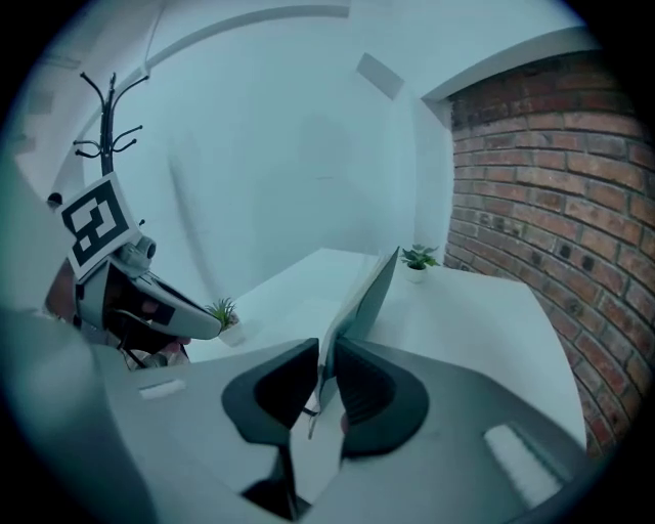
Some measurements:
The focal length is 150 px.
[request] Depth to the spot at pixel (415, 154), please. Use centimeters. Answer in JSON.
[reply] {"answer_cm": 52.0}
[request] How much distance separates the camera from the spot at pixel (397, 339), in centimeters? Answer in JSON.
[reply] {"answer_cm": 23.7}
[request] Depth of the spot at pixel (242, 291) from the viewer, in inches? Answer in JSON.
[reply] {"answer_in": 33.8}
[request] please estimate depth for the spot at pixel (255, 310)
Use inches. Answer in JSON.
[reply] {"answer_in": 13.6}
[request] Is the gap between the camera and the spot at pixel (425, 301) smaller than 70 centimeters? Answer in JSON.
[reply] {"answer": true}
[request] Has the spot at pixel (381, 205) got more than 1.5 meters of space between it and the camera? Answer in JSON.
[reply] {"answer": false}
